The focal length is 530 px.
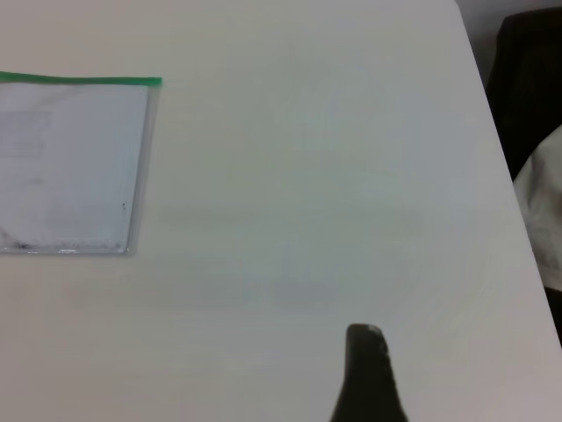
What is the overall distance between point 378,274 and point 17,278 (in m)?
0.34

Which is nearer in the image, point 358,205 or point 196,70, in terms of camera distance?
point 358,205

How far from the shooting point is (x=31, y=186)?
0.55m

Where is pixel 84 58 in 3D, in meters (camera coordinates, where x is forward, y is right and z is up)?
(0.654, -0.232, 0.191)

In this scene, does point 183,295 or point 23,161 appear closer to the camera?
point 183,295

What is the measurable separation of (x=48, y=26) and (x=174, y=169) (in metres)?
0.28

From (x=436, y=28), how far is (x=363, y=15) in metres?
0.10

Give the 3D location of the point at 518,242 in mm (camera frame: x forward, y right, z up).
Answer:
(540, 242, -27)

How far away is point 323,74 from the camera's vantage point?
25.86 inches

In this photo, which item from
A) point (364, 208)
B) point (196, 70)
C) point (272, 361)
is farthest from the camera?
point (196, 70)

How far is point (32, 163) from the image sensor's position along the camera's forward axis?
568mm

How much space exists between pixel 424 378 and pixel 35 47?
1.901 ft

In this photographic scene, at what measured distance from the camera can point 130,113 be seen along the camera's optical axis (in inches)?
24.02

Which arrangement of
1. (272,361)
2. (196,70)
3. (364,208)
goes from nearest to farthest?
(272,361) < (364,208) < (196,70)

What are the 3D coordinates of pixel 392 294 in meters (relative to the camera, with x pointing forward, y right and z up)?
(0.503, 0.109, -0.075)

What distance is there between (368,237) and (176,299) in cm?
19.7

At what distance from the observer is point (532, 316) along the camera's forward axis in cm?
49.8

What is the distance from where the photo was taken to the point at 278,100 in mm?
630

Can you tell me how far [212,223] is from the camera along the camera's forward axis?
21.16 inches

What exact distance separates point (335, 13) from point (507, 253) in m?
0.39

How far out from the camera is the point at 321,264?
0.52 metres

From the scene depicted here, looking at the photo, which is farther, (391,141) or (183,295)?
(391,141)

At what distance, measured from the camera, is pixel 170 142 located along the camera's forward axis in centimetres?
59.0
